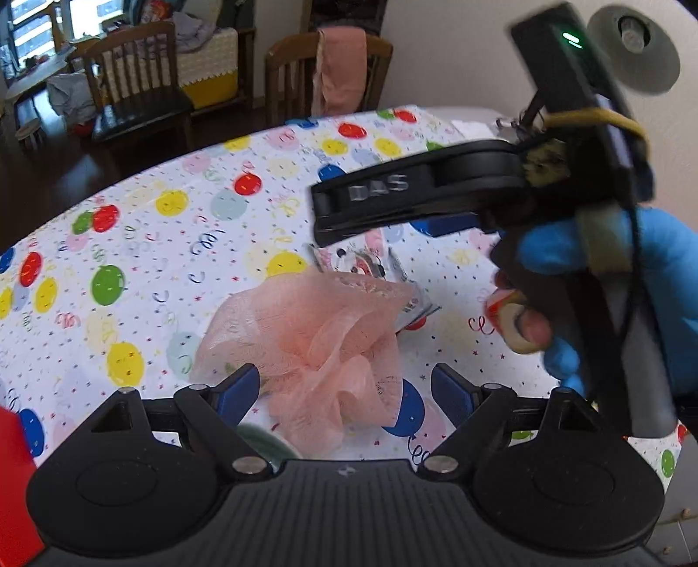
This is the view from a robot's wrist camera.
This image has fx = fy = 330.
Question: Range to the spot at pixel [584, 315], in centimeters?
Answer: 10.3 cm

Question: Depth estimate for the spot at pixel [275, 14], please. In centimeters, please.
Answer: 129.9 cm

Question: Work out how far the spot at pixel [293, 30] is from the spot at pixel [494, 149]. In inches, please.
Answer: 80.4 in

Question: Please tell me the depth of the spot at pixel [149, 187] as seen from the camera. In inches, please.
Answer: 13.6 in

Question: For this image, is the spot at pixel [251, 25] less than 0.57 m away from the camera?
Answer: no

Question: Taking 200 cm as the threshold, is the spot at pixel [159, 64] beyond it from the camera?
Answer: no

